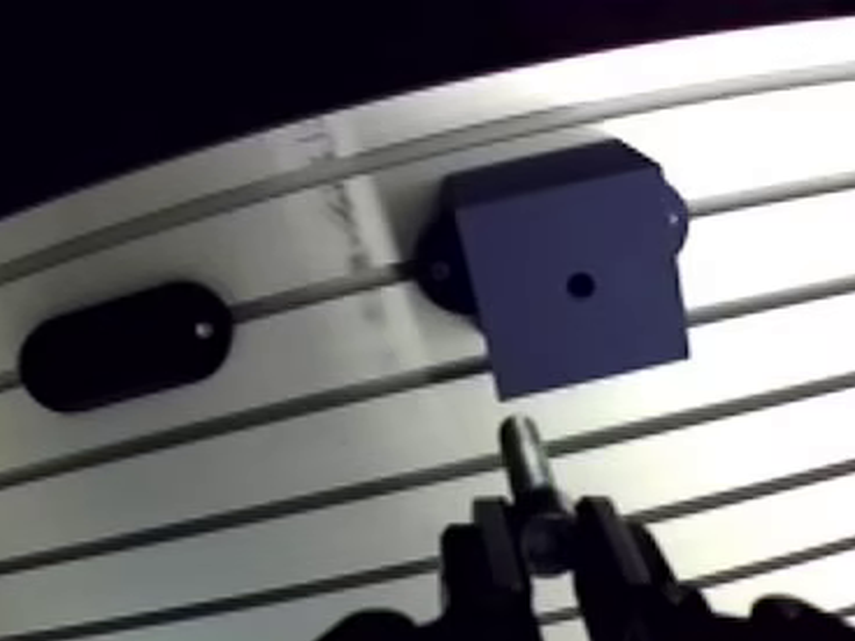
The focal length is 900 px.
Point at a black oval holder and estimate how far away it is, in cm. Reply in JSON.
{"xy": [124, 344], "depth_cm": 37.8}
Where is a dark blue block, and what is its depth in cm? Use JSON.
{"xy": [568, 265], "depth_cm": 30.2}
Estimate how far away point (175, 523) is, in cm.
44.3
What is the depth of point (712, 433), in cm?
40.9
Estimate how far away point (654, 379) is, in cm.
39.7
